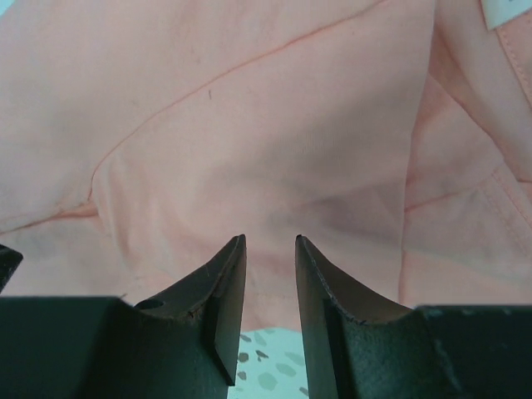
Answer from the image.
**Question:** Which direction in the picture, right or left, would the white label at x=504, y=14 travel if it were pushed directly toward the gripper?
**Answer:** left

**Question:** Would a small move of the gripper to the camera's right take it farther from the white label at x=504, y=14?
**Answer:** no

**Question:** Should a rope on the pink cloth at x=170, y=128 be pulled rightwards to centre it in the frame?
**Answer:** yes

